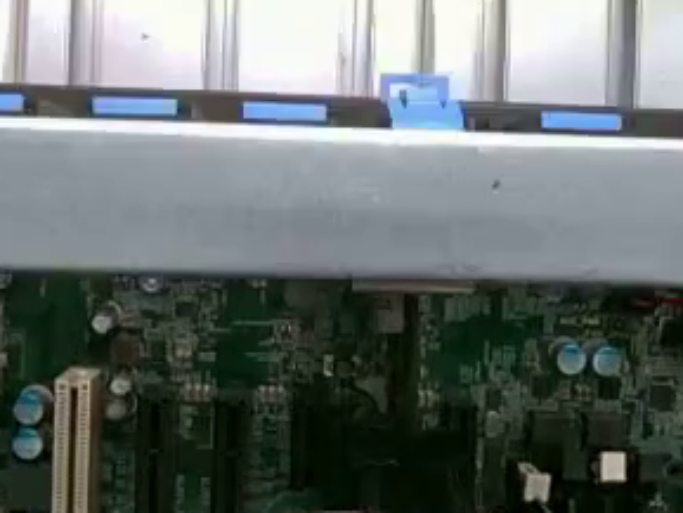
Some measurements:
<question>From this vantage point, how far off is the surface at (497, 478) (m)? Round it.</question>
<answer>0.26 meters</answer>
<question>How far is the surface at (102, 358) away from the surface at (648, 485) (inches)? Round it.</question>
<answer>6 inches</answer>
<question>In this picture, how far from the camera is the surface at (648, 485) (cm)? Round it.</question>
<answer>25 centimeters</answer>
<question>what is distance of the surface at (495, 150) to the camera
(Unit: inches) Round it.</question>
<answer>4 inches</answer>
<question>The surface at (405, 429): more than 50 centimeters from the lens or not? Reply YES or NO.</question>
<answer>NO</answer>
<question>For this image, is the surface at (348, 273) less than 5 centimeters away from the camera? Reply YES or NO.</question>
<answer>NO</answer>
